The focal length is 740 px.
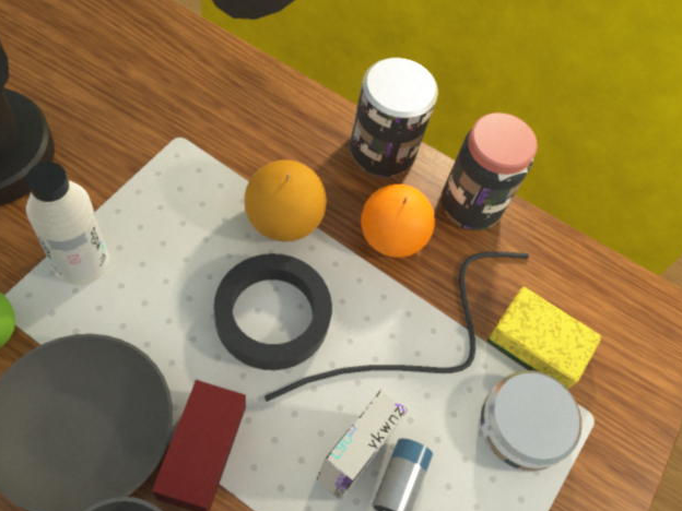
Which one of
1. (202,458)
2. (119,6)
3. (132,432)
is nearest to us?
(202,458)

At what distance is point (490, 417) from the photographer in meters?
0.651

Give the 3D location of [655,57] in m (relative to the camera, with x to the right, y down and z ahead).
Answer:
(0.379, -0.239, 0.890)

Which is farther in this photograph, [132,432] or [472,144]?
[472,144]

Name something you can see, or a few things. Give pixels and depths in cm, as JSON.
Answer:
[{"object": "battery", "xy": [402, 478], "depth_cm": 61.6}, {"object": "can", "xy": [391, 116], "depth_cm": 70.2}, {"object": "bottle", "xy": [66, 225], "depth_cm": 60.8}]

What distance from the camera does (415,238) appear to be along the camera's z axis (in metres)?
0.706

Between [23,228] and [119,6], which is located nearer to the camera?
[23,228]

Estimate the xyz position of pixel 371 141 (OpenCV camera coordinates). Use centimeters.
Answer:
(3.0, -11.5, 74.6)

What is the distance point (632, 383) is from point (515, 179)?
230mm

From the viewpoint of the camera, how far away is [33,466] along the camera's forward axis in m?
0.611

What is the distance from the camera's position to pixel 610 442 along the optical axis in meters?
0.686

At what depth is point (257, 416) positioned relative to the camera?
659 mm

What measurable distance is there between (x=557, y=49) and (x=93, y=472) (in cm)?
74.4

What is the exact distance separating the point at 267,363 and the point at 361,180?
235 mm

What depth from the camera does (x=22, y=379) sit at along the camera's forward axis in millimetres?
631

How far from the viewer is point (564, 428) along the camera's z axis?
2.133ft

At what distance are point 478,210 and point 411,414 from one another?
0.697 feet

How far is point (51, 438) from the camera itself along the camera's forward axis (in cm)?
62.6
